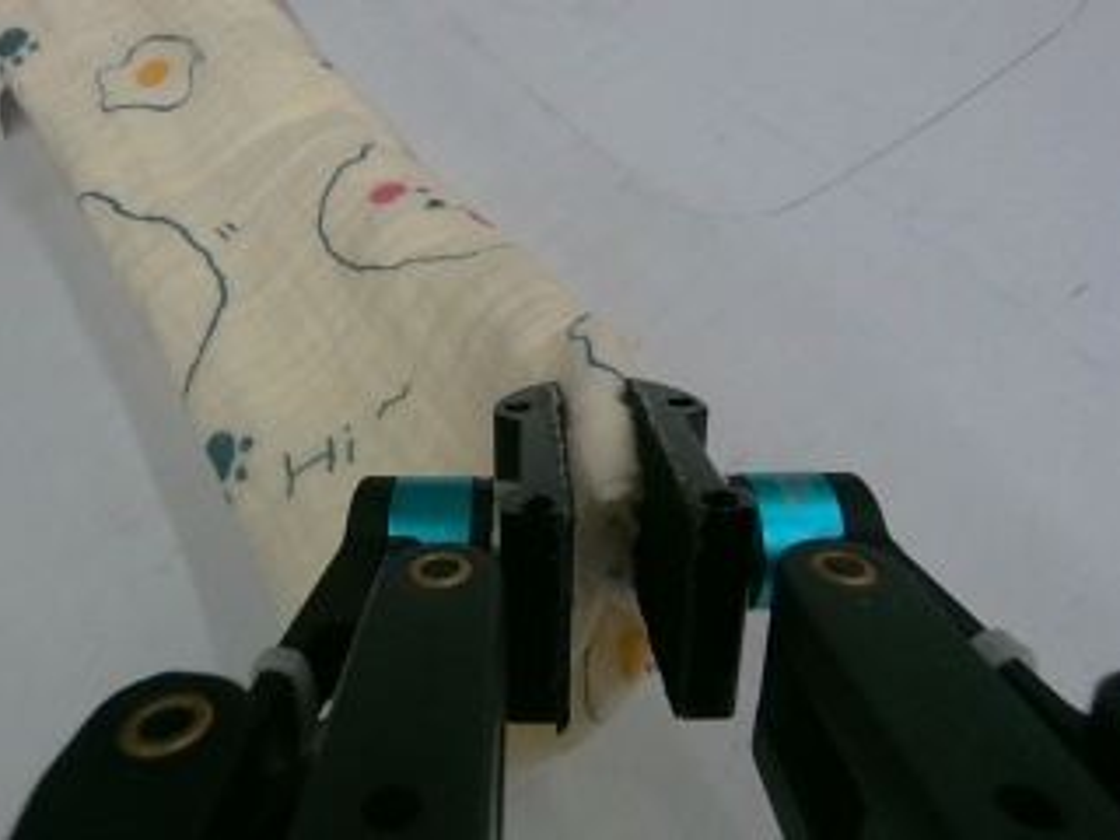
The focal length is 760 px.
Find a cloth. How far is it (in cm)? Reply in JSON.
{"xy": [351, 313], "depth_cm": 15.3}
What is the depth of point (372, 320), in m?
0.148
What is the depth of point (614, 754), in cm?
12.9
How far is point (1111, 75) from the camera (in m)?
0.187
